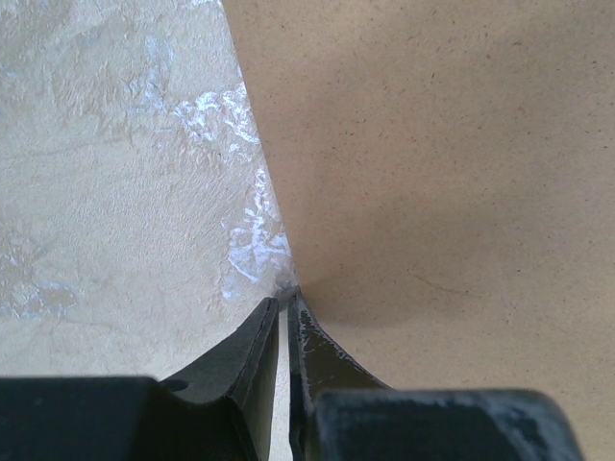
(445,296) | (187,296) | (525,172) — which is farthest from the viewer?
(187,296)

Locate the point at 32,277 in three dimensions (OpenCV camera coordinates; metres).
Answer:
(-0.113, 0.019, 0.168)

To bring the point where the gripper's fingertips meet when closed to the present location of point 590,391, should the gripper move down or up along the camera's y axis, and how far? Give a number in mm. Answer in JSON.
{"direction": "down", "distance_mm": 27}

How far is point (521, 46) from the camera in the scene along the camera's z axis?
101mm

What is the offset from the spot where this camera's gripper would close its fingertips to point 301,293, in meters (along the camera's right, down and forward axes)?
(0.006, -0.004, -0.001)

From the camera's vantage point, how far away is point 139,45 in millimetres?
123

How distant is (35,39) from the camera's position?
5.01 inches

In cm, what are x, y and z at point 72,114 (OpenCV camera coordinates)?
(-7.8, -3.8, 13.5)

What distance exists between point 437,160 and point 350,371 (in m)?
0.07

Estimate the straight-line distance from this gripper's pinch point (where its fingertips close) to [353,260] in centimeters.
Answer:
3.0

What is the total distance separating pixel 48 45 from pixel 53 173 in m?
0.04

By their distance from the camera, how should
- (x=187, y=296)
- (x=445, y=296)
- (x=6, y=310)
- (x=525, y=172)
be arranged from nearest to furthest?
(x=525, y=172) → (x=445, y=296) → (x=187, y=296) → (x=6, y=310)

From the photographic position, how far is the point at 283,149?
0.13 m

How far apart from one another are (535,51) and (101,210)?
144 millimetres

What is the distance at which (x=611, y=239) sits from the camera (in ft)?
0.38

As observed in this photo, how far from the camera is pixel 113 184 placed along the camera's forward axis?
5.66 inches

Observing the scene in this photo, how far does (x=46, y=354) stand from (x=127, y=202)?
0.314 ft

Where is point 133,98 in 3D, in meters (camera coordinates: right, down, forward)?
(-0.055, -0.042, 0.130)

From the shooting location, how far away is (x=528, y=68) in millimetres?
103

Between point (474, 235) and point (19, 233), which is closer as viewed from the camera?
point (474, 235)

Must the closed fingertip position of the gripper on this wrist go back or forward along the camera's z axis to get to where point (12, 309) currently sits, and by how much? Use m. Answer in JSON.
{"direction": "forward", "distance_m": 0.030}

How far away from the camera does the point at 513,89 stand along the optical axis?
0.347 feet

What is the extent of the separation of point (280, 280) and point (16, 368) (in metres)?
0.14

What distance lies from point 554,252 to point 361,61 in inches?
3.07

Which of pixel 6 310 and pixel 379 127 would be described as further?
pixel 6 310

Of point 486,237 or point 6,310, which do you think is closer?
point 486,237

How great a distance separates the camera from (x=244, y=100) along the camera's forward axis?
12.4 cm
